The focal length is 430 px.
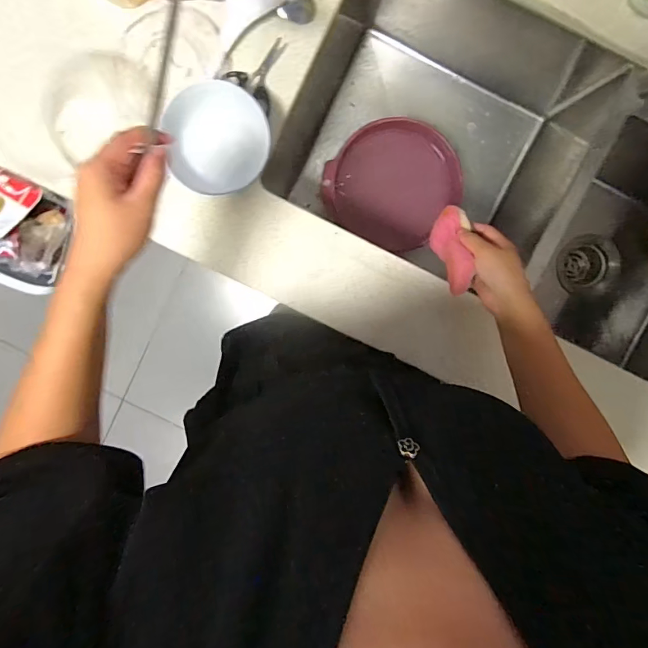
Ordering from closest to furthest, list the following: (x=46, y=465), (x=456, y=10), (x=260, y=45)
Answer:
(x=46, y=465), (x=260, y=45), (x=456, y=10)

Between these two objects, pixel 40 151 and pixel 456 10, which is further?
pixel 456 10

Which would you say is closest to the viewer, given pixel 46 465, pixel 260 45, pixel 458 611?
pixel 458 611

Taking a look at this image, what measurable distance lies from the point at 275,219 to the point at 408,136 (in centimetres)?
27.8

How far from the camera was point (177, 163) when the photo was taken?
19.36 inches

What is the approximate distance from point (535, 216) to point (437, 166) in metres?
0.17

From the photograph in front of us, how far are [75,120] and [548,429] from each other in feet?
2.17

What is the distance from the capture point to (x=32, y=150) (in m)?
0.53

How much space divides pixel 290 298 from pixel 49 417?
1.026 feet

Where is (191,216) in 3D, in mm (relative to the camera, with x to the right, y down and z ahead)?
(-170, -140, 546)

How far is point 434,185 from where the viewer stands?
68.6 cm

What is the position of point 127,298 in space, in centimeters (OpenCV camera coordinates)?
(-56.0, -7.8, 122.8)

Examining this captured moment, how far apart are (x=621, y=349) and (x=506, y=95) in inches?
19.62

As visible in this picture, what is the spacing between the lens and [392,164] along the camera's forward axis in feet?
2.26

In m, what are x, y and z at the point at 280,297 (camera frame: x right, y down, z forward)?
(-0.058, -0.038, 0.571)

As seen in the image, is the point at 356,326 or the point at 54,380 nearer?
the point at 54,380

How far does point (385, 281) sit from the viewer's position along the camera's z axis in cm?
55.7

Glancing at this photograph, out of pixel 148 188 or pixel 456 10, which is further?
pixel 456 10

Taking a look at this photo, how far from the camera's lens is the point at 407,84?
739 millimetres

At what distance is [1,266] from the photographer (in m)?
0.66

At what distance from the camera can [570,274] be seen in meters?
0.81

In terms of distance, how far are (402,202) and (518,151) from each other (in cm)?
23.5

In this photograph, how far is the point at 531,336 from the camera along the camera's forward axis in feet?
1.50
